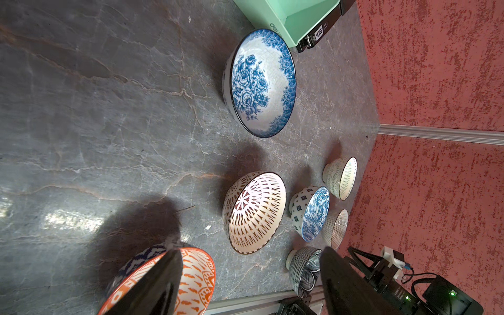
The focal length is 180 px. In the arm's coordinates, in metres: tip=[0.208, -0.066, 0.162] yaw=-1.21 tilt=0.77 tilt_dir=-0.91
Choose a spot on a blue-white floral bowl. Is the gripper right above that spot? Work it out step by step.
Blue-white floral bowl: pixel (303, 207)
Going straight down, the gripper lands at: (159, 176)
Gap right in the image ≈ 0.239 m
Gap up in the image ≈ -0.111 m
Image right, in the arm's axes = (cos(yaw), sin(yaw)) = (cos(-1.21), sin(-1.21)) = (0.353, -0.936)
Image up, in the arm's axes = (-sin(yaw), cos(yaw)) = (0.936, 0.353)
Move = gap right × image right + gap up × image up = 0.239 × (0.353, -0.936) + (-0.111) × (0.936, 0.353) = (-0.020, -0.263) m
Target = tip + move = (0.208, -0.066) + (-0.020, -0.263) = (0.188, -0.329) m
Length of the move = √((-0.020)² + (-0.263)²) = 0.264 m
Lined up (within 0.02 m)? 0.264 ≥ 0.02, so no
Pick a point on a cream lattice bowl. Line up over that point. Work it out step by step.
Cream lattice bowl: pixel (254, 201)
Going straight down, the gripper lands at: (159, 176)
Gap right in the image ≈ 0.137 m
Gap up in the image ≈ -0.074 m
Image right, in the arm's axes = (cos(yaw), sin(yaw)) = (cos(-1.21), sin(-1.21)) = (0.353, -0.936)
Image up, in the arm's axes = (-sin(yaw), cos(yaw)) = (0.936, 0.353)
Move = gap right × image right + gap up × image up = 0.137 × (0.353, -0.936) + (-0.074) × (0.936, 0.353) = (-0.021, -0.154) m
Target = tip + move = (0.208, -0.066) + (-0.021, -0.154) = (0.187, -0.220) m
Length of the move = √((-0.021)² + (-0.154)²) = 0.155 m
Lined up before moving (within 0.02 m)? 0.155 ≥ 0.02, so no
